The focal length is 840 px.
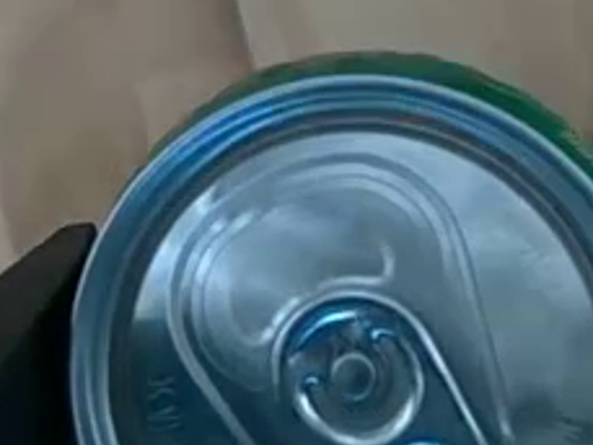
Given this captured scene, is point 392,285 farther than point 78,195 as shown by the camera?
No

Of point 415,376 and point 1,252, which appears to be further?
point 1,252

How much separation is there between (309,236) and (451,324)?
1.7 centimetres

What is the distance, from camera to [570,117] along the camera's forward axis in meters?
0.229

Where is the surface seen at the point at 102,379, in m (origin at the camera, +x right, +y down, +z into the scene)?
(-0.020, 0.016, 0.087)

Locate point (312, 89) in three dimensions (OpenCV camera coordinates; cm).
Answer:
(0.2, -1.4, 8.4)

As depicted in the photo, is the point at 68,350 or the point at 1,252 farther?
the point at 1,252

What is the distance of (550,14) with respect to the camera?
0.227m

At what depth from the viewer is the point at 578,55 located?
0.228 metres

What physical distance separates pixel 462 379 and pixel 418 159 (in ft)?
0.073

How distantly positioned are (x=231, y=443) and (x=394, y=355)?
1.9cm

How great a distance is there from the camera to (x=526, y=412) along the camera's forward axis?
86 mm

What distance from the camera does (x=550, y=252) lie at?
85mm

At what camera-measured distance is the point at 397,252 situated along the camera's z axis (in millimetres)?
85

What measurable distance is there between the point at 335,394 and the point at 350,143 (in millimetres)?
25

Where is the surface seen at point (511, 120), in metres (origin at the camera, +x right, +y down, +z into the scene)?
(0.021, -0.010, 0.084)

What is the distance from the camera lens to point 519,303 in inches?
3.35

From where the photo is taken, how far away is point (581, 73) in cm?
22.9

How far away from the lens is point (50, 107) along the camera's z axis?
25.6 centimetres
